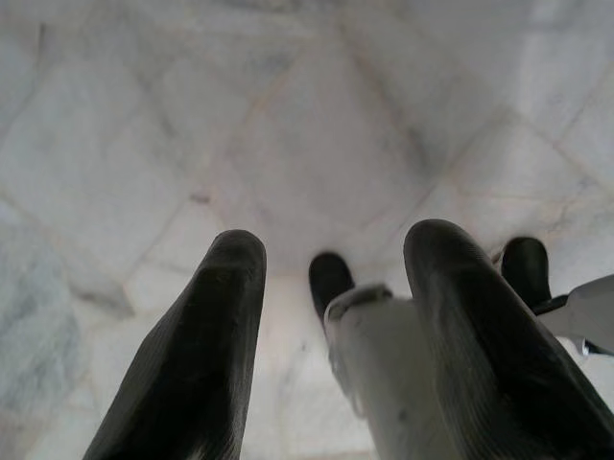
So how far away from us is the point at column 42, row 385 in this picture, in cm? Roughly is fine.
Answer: About 68 cm
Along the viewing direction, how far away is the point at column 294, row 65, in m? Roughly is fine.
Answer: About 0.65 m
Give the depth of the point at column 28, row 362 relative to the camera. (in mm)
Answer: About 676 mm
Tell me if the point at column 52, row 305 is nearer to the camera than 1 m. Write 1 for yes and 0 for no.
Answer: 1
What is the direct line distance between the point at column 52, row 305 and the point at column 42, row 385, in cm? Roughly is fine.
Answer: About 15 cm
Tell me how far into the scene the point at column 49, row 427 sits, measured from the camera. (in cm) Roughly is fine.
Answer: About 68 cm
